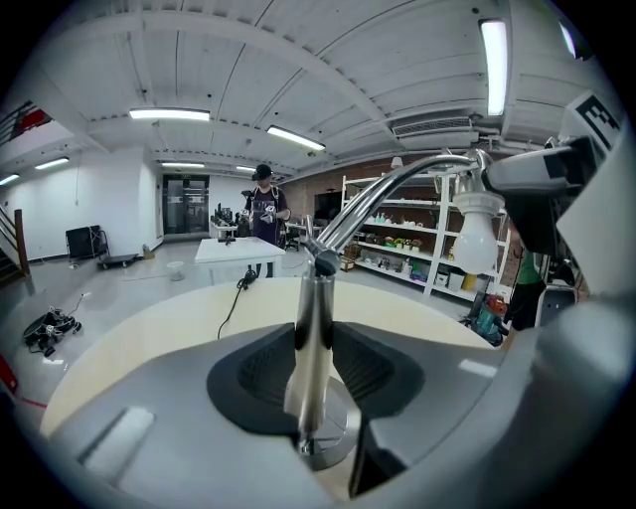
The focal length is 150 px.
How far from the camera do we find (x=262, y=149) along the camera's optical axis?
3714 mm

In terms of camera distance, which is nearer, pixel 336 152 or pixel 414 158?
pixel 414 158

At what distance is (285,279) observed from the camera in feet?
2.072

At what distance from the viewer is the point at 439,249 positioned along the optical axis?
6.140 feet

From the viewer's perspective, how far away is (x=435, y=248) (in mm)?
1917

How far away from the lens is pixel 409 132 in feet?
6.084

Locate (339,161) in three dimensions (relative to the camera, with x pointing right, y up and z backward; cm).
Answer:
(78.5, 264.4, -396.2)

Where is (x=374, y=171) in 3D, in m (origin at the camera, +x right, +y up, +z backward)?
(1.495, 1.949, -3.230)

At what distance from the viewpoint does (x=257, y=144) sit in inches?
133.06

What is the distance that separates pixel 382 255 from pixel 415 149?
2.366 meters

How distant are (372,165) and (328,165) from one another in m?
1.558

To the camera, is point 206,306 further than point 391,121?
No

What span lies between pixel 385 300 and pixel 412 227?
2.309 metres

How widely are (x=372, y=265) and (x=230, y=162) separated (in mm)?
5183

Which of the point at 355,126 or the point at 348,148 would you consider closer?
the point at 355,126

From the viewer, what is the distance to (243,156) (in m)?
4.163

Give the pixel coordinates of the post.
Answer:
(311, 342)

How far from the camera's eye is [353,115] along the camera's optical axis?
207.9 cm
